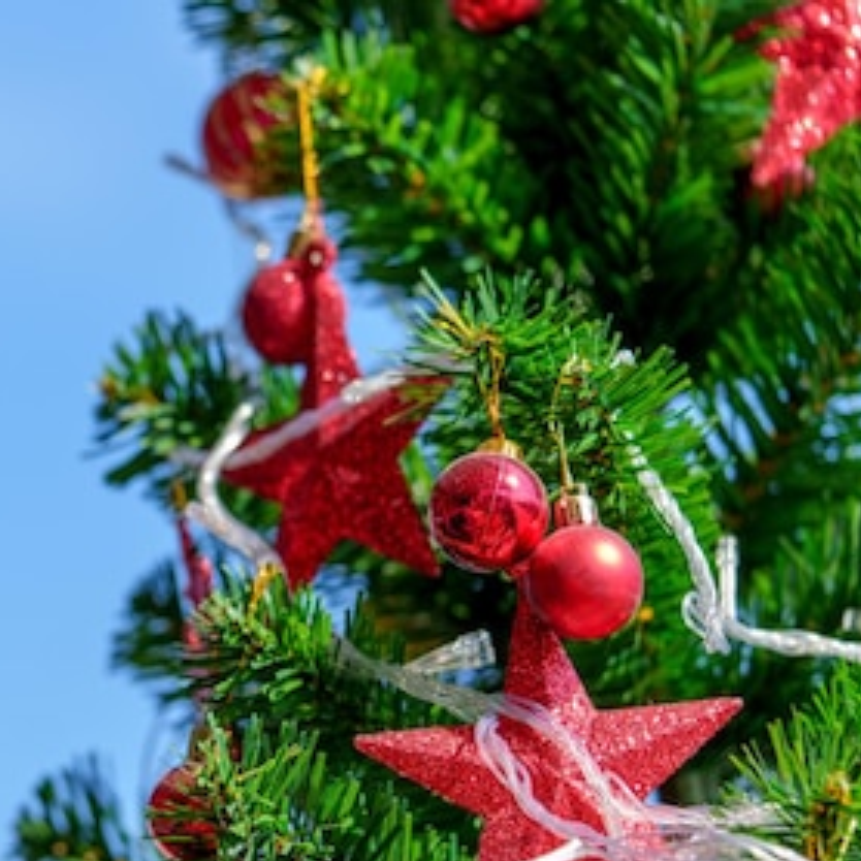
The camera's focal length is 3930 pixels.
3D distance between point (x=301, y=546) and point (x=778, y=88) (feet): 1
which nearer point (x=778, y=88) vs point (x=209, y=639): point (x=209, y=639)
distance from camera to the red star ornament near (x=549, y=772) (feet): 5
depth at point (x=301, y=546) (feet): 6
